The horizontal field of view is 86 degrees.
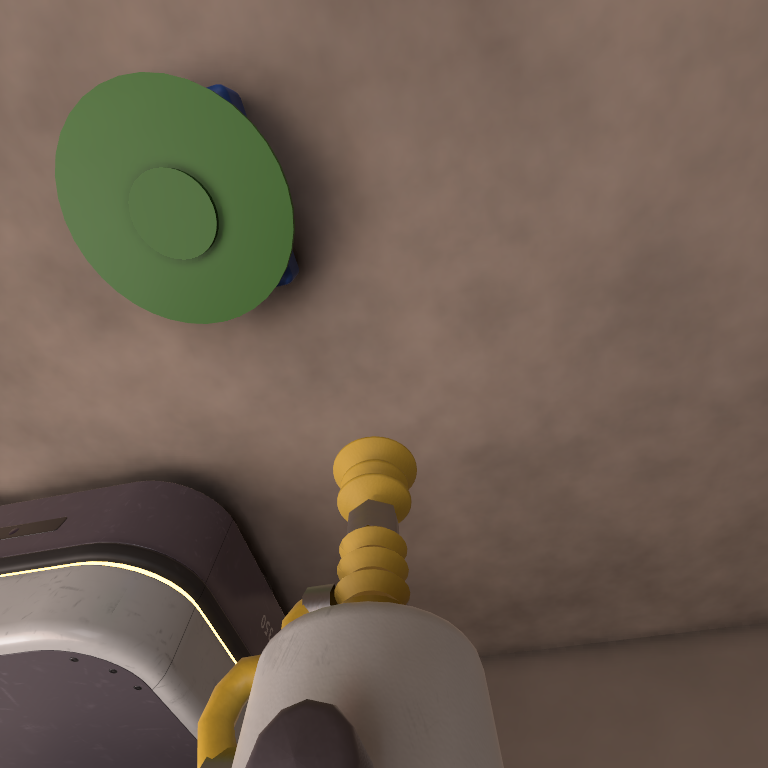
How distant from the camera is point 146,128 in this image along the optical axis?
1.168 ft

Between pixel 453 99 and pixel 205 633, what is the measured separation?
2.141 ft

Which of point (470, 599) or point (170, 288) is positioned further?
point (470, 599)

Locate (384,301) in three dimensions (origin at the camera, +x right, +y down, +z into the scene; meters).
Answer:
(0.001, -0.099, 0.491)

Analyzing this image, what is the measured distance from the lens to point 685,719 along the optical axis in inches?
27.24

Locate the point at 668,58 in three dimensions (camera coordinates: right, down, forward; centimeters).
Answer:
(26.5, -30.4, 38.2)

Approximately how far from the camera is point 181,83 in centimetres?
34.3

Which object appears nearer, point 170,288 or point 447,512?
point 170,288

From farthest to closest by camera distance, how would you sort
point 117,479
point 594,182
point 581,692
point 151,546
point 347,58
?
point 581,692 > point 117,479 > point 151,546 > point 594,182 > point 347,58

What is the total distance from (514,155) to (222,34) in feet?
0.974

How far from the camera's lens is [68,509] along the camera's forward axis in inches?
21.70

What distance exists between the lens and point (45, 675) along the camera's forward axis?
41.8 cm

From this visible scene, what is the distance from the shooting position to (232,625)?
55.3 centimetres

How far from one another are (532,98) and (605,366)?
32.1 cm

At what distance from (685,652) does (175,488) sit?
956 mm

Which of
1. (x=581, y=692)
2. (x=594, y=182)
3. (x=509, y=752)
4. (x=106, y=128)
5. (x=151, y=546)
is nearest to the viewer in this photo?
(x=106, y=128)

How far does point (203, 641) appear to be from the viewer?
49.1 cm

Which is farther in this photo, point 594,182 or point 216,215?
point 594,182

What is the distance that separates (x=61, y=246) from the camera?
461 mm

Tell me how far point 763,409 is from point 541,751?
65.4cm

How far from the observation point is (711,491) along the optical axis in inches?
24.91

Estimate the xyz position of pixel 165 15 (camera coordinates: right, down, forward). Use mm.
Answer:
(-196, -330, 367)

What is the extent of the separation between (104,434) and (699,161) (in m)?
0.798
